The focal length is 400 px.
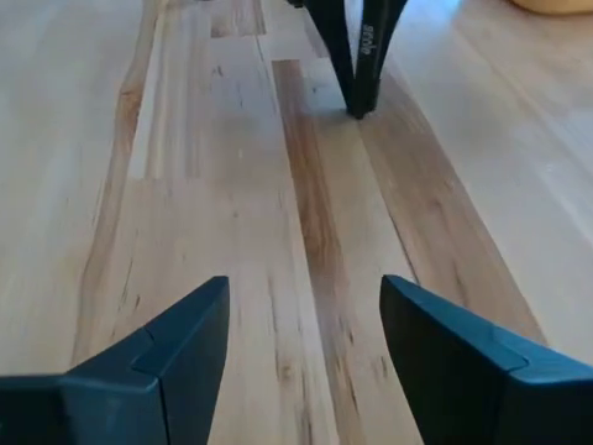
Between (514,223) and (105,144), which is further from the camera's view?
(105,144)

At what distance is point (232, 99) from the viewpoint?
25.2 centimetres

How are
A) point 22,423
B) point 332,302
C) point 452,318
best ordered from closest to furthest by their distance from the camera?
point 22,423, point 452,318, point 332,302

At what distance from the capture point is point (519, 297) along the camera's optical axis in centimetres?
17.0

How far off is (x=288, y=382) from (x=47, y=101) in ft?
0.75

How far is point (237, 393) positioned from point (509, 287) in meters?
0.12

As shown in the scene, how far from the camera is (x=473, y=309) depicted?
166 millimetres

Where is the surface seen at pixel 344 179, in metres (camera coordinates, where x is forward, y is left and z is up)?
(0.210, -0.024, 0.022)

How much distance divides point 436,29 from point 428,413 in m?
0.31

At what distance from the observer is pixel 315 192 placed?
20.4 cm

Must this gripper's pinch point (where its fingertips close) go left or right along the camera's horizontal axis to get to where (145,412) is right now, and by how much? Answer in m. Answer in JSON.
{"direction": "left", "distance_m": 0.024}

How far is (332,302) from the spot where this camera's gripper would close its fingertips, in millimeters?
58

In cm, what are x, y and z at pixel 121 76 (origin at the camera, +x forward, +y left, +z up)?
(26.6, 12.0, 10.0)

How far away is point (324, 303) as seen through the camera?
16.5 cm

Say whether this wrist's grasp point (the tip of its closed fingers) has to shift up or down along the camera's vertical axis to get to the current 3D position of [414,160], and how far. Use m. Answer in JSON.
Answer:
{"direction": "up", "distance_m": 0.053}

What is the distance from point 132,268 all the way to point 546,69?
297mm

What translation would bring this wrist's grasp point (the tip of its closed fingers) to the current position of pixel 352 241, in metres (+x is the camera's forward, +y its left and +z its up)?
(0.076, -0.022, 0.010)

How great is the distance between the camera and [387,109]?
0.25m

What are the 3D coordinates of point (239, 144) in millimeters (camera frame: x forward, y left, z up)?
(225, 33, 44)

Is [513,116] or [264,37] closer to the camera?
[513,116]

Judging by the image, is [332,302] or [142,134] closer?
[332,302]

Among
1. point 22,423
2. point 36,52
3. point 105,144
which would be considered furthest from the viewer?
point 36,52

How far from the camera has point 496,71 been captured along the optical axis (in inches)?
11.12

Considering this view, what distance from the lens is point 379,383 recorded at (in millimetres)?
145

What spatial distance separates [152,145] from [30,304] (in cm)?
10.5

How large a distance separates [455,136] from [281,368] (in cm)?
16.7

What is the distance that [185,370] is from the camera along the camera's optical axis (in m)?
0.07
